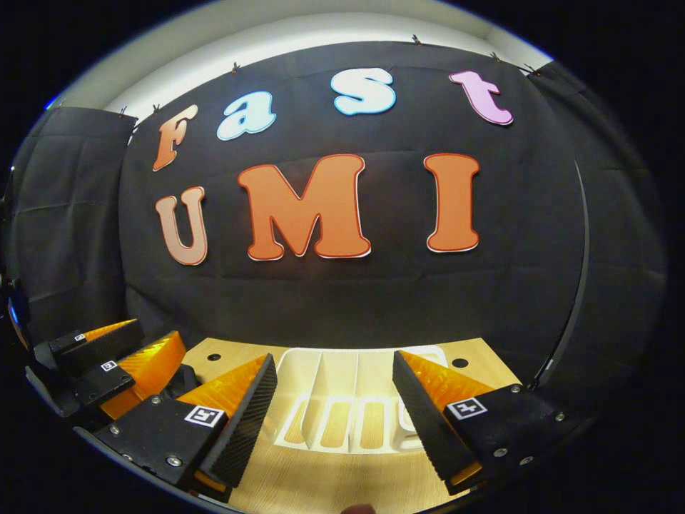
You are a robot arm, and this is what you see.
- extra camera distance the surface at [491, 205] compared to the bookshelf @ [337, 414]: 3.5 inches
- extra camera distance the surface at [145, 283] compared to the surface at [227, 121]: 7.7 inches
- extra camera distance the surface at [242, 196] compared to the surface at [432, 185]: 3.4 inches
